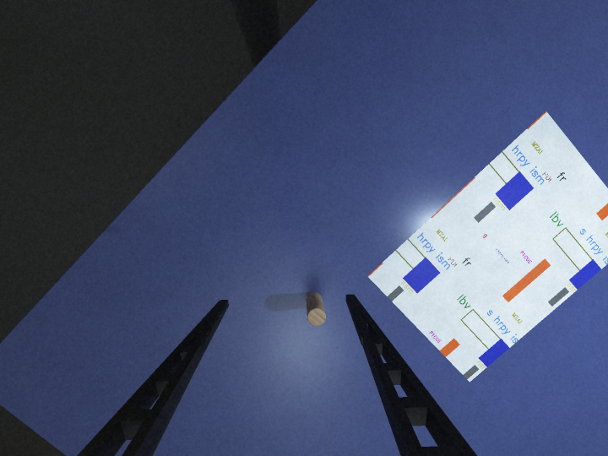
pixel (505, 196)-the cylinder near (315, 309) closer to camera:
The cylinder near (315, 309)
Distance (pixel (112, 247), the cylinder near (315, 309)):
10.4 inches
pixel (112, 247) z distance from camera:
11.7 inches
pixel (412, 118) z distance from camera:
11.3 inches
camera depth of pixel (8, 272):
47.2 inches
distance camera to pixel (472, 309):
12.4 inches
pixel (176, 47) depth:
43.3 inches
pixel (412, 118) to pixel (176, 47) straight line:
51.0 inches
